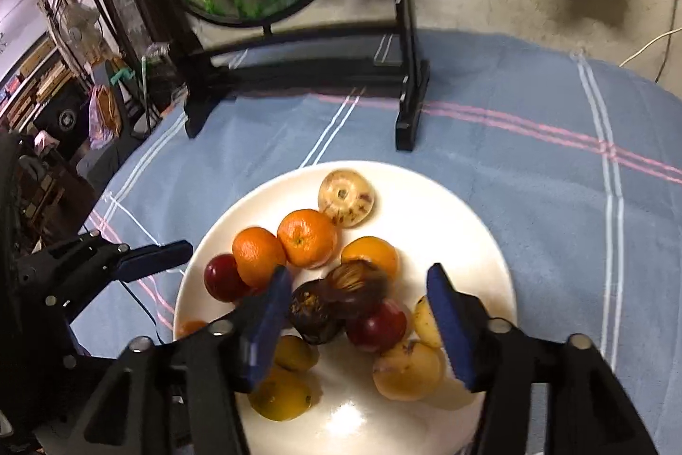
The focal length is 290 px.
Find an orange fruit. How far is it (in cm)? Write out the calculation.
Pixel: (307, 234)
Edges: (297, 210), (321, 264)
Span in the image = √((321 - 297)² + (264 - 210)²) = 59 px
Real span ≈ 4.4 cm
Distance from the camera = focal length × real span / span in the image = 290 × 4.4 / 59 = 21.6 cm
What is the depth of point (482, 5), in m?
0.694
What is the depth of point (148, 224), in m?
0.306
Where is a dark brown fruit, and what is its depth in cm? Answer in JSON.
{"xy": [310, 315], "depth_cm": 18.1}
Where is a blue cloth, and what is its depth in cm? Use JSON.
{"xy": [584, 167], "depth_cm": 21.5}
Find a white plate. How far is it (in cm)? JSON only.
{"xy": [358, 442], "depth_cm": 14.2}
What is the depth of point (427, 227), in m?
0.217
